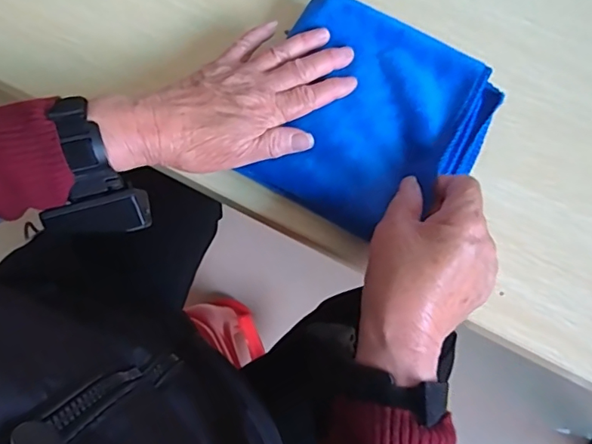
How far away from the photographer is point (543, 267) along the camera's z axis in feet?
1.286

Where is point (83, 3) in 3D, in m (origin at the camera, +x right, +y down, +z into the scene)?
(-0.184, -0.189, 0.416)

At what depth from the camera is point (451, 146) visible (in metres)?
0.362

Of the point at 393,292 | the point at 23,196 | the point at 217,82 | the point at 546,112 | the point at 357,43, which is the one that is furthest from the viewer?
the point at 546,112

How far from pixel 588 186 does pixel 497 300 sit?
0.128 m

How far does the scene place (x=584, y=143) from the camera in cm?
42.8

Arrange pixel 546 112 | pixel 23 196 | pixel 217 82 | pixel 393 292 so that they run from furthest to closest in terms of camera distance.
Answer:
pixel 546 112
pixel 217 82
pixel 23 196
pixel 393 292

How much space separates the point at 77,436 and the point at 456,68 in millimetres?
350

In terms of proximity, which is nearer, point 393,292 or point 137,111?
point 393,292

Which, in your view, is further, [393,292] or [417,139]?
[417,139]

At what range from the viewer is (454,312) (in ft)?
0.994

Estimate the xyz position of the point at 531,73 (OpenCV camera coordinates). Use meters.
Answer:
(0.202, -0.128, 0.440)

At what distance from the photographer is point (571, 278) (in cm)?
39.2

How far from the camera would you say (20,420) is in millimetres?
162

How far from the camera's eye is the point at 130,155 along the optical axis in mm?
324

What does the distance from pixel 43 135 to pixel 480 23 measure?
387mm

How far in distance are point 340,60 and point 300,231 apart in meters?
0.133

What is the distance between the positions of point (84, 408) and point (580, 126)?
0.427m

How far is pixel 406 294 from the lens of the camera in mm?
284

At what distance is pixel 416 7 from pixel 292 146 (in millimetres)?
213

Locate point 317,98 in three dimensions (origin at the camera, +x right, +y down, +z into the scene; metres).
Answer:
(0.015, -0.090, 0.366)

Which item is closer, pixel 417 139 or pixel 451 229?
pixel 451 229

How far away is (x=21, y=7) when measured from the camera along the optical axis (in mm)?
414
